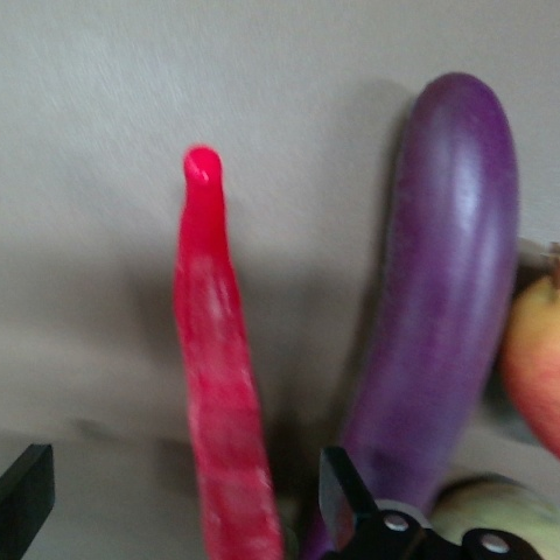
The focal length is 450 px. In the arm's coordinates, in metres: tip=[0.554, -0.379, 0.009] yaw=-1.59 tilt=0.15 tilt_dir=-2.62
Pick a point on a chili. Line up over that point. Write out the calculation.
Chili: at (219, 375)
Going straight down, the gripper lands at: (188, 447)
Error right in the image ≈ 0.012 m
Error up in the image ≈ 0.030 m
Image right, in the arm's axes = (cos(yaw), sin(yaw)) = (cos(-1.59), sin(-1.59)) = (-0.019, -1.000)
Image up, in the arm's axes = (-sin(yaw), cos(yaw)) = (1.000, -0.019)
Move = error right · image right + error up · image up = 0.012 · (-0.019, -1.000) + 0.030 · (1.000, -0.019) = (0.030, -0.013) m
Target = tip + move = (0.554, -0.379) + (0.030, -0.013) = (0.584, -0.392) m
Length of the move = √(0.030² + (-0.013)²) = 0.033 m
Lined up to begin with (within 0.02 m)? 0.033 ≥ 0.02, so no
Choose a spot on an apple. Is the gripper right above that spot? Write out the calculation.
Apple: at (547, 375)
Going straight down, the gripper lands at: (188, 447)
Error right in the image ≈ 0.102 m
Error up in the image ≈ 0.043 m
Image right, in the arm's axes = (cos(yaw), sin(yaw)) = (cos(-1.59), sin(-1.59)) = (-0.019, -1.000)
Image up, in the arm's axes = (-sin(yaw), cos(yaw)) = (1.000, -0.019)
Move = error right · image right + error up · image up = 0.102 · (-0.019, -1.000) + 0.043 · (1.000, -0.019) = (0.041, -0.103) m
Target = tip + move = (0.554, -0.379) + (0.041, -0.103) = (0.595, -0.482) m
Length of the move = √(0.041² + (-0.103)²) = 0.111 m
Lined up (within 0.02 m)? 0.111 ≥ 0.02, so no
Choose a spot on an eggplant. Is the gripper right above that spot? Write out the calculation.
Eggplant: at (442, 302)
Going straight down, the gripper lands at: (188, 447)
Error right in the image ≈ 0.074 m
Error up in the image ≈ 0.062 m
Image right, in the arm's axes = (cos(yaw), sin(yaw)) = (cos(-1.59), sin(-1.59)) = (-0.019, -1.000)
Image up, in the arm's axes = (-sin(yaw), cos(yaw)) = (1.000, -0.019)
Move = error right · image right + error up · image up = 0.074 · (-0.019, -1.000) + 0.062 · (1.000, -0.019) = (0.061, -0.075) m
Target = tip + move = (0.554, -0.379) + (0.061, -0.075) = (0.615, -0.454) m
Length of the move = √(0.061² + (-0.075)²) = 0.097 m
Lined up (within 0.02 m)? 0.097 ≥ 0.02, so no
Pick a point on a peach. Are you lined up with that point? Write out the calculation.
Peach: at (504, 513)
Going straight down, the gripper lands at: (188, 447)
Error right in the image ≈ 0.123 m
Error up in the image ≈ -0.031 m
Image right, in the arm's axes = (cos(yaw), sin(yaw)) = (cos(-1.59), sin(-1.59)) = (-0.019, -1.000)
Image up, in the arm's axes = (-sin(yaw), cos(yaw)) = (1.000, -0.019)
Move = error right · image right + error up · image up = 0.123 · (-0.019, -1.000) + (-0.031) · (1.000, -0.019) = (-0.033, -0.122) m
Target = tip + move = (0.554, -0.379) + (-0.033, -0.122) = (0.521, -0.501) m
Length of the move = √((-0.033)² + (-0.122)²) = 0.126 m
Lined up (within 0.02 m)? 0.126 ≥ 0.02, so no
